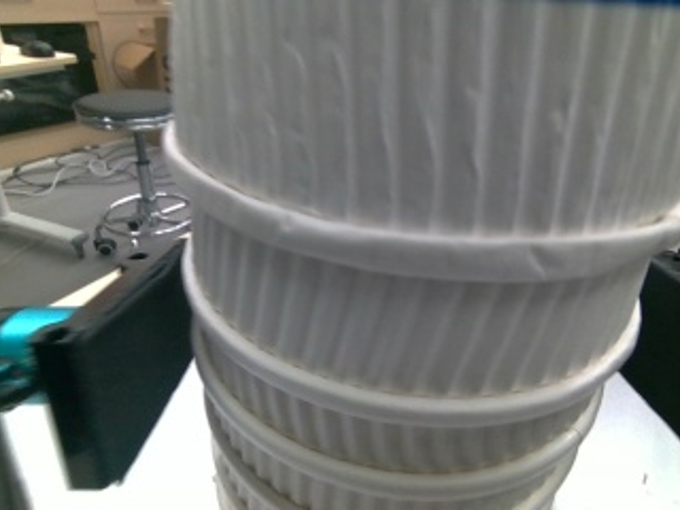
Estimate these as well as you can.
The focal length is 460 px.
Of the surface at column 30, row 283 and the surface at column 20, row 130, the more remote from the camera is the surface at column 20, row 130.
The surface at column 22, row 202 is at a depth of 2.0 metres.
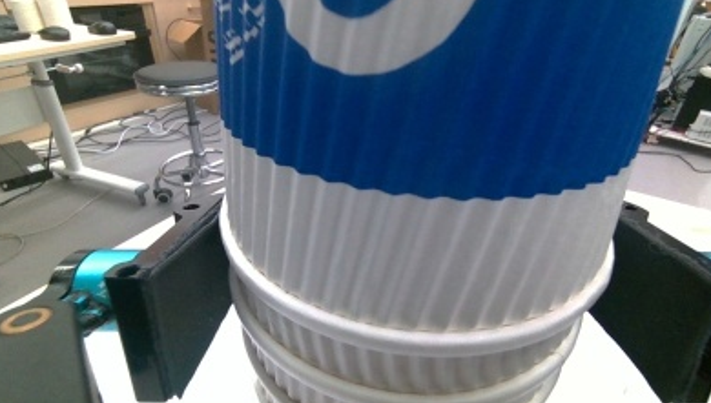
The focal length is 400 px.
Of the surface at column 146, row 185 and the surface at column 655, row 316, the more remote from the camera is the surface at column 146, row 185.
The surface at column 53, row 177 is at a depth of 1.8 metres.
